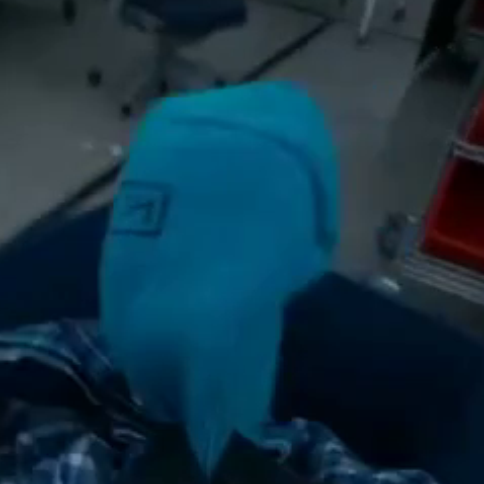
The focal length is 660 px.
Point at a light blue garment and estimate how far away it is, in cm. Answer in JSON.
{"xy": [223, 221], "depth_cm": 10.7}
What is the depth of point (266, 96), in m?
0.115
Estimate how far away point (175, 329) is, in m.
0.104
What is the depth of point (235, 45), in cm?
331.4
